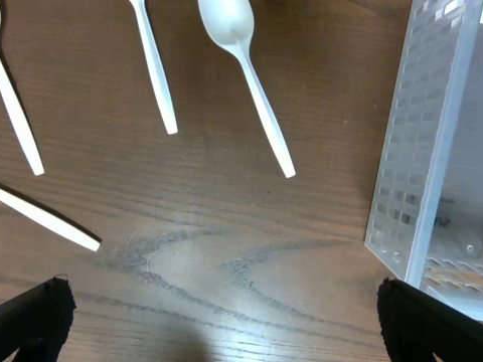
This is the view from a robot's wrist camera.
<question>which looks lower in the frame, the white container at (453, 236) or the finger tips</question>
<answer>The finger tips.</answer>
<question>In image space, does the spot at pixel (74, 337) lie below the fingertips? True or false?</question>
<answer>True.</answer>
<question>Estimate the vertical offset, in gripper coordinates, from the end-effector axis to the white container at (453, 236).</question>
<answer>Down: 9.0 centimeters.</answer>
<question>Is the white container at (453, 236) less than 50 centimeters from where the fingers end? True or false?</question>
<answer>True.</answer>
